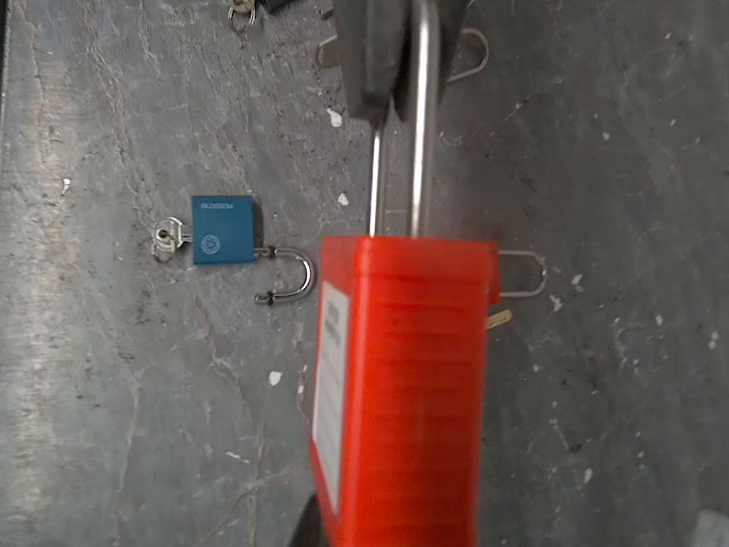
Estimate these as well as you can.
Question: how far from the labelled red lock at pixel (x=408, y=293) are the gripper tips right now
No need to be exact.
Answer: approx 5 centimeters

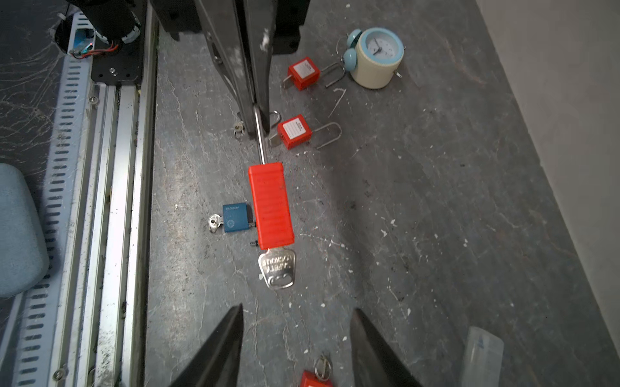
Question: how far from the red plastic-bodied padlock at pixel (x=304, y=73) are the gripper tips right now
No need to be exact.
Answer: approx 38 centimeters

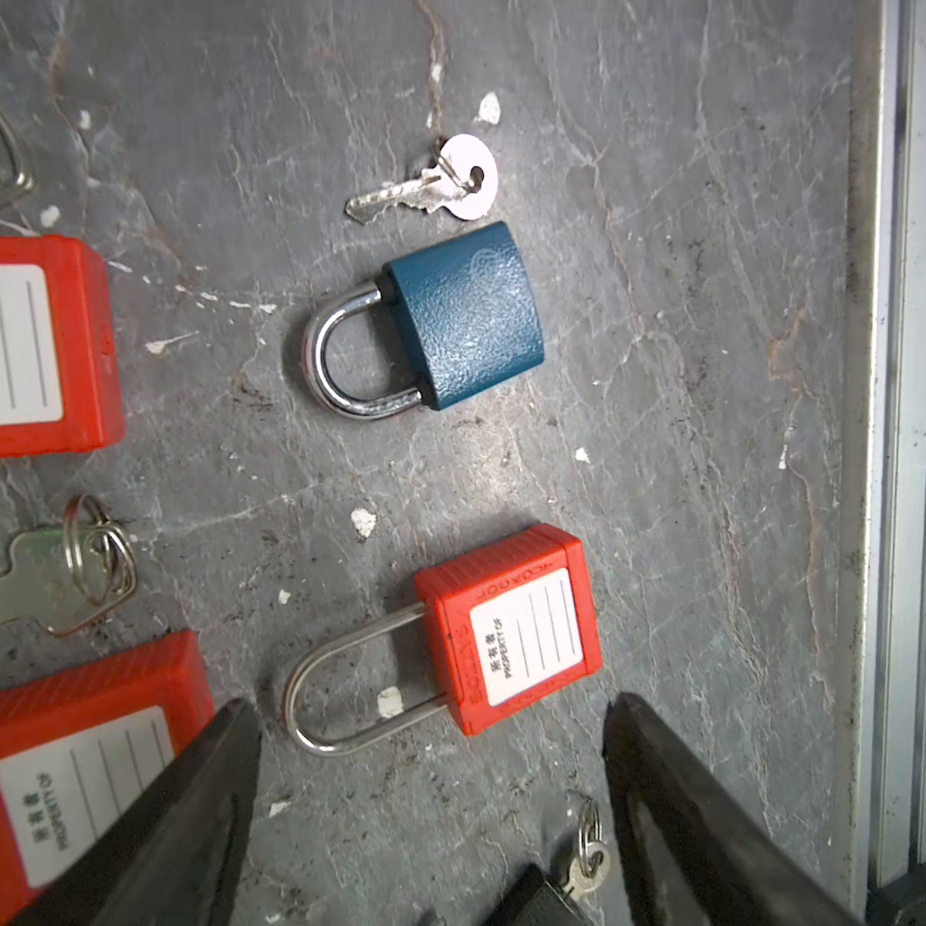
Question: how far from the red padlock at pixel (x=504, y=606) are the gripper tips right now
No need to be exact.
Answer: approx 5 centimeters

